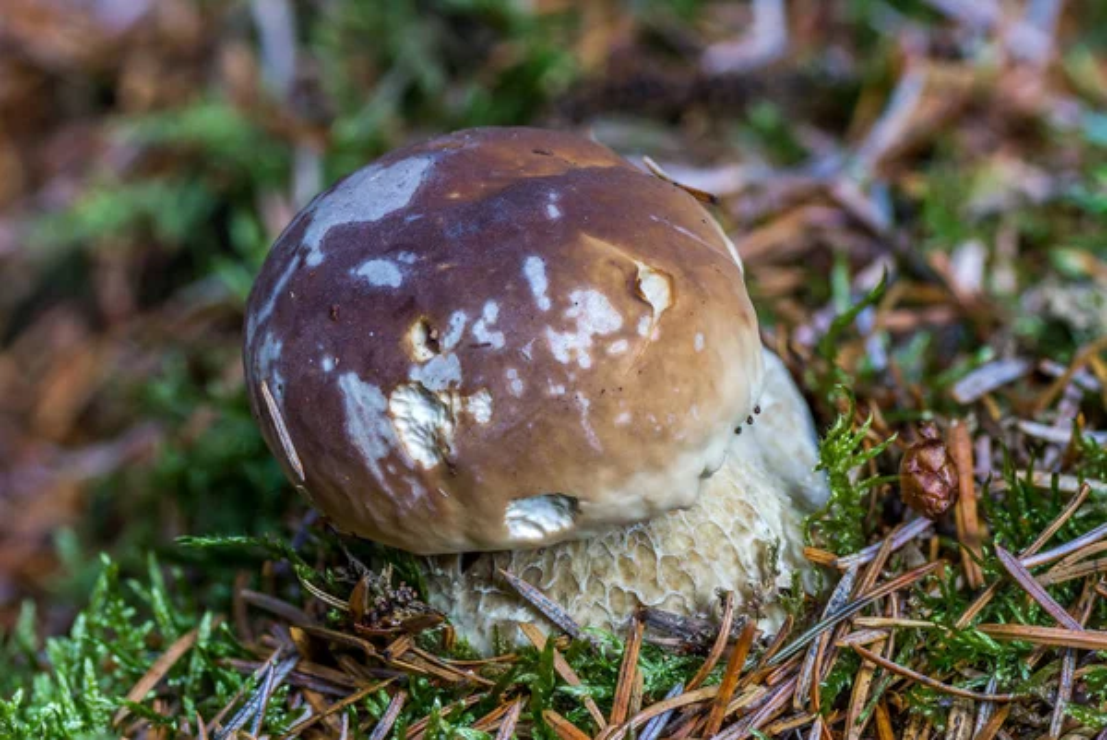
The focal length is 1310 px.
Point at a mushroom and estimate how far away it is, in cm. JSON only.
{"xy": [532, 382], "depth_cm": 13.9}
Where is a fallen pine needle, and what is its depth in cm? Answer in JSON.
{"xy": [928, 680], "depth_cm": 15.1}
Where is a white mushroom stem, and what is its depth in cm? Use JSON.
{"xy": [668, 545], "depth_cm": 15.7}
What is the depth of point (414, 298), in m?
0.143
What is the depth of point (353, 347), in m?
0.143
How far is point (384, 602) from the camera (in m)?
0.157
